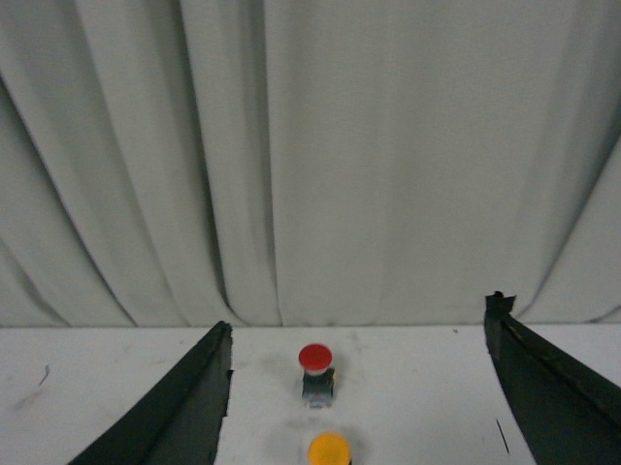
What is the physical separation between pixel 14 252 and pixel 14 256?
0.068 ft

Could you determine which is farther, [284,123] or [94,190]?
[94,190]

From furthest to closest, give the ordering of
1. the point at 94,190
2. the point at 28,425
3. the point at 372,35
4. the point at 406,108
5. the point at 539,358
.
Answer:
the point at 28,425
the point at 94,190
the point at 406,108
the point at 372,35
the point at 539,358

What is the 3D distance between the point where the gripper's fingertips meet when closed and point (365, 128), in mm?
297

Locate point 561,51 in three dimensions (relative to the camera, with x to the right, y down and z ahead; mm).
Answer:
(212, -157, 324)

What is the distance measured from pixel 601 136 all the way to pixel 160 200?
450mm

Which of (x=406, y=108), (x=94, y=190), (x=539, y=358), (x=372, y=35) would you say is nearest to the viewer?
(x=539, y=358)

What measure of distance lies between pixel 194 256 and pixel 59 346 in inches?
11.33

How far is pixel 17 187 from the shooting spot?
0.423 m

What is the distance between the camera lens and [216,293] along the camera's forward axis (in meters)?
0.504

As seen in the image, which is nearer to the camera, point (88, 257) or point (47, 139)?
point (47, 139)

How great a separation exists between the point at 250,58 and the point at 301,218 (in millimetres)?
169

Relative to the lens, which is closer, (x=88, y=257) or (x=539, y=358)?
(x=539, y=358)

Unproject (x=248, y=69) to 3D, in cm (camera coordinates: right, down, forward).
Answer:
(-5.5, -14.9, 34.0)

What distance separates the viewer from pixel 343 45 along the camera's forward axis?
12.64 inches

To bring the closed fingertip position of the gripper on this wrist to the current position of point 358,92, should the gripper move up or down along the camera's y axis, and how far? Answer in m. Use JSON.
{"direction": "up", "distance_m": 0.152}

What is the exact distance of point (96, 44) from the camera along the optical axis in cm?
31.9

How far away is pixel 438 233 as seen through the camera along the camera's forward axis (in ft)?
1.441

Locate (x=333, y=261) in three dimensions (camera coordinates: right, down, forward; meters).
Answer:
(0.027, 0.029, 0.469)

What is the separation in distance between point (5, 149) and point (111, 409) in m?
0.320

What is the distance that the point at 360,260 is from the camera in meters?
0.468

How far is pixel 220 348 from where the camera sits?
0.090 metres

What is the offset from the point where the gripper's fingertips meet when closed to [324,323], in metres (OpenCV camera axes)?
(0.012, 0.101, 0.457)

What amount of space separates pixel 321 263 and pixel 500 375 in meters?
0.380

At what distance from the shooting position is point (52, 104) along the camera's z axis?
0.362m

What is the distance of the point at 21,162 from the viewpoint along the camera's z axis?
0.408 m

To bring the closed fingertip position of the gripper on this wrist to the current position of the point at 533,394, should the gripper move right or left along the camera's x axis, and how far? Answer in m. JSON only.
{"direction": "right", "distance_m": 0.039}
